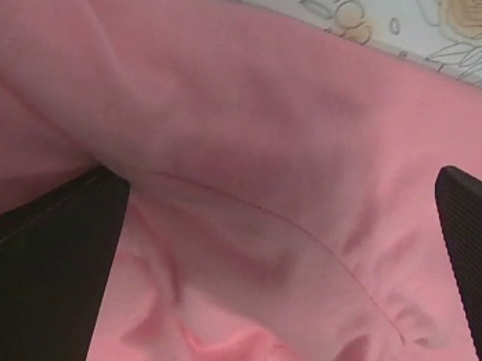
1. Could you estimate how far the pink cloth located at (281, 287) is from the camera? Roughly is fine.
7 inches, roughly.
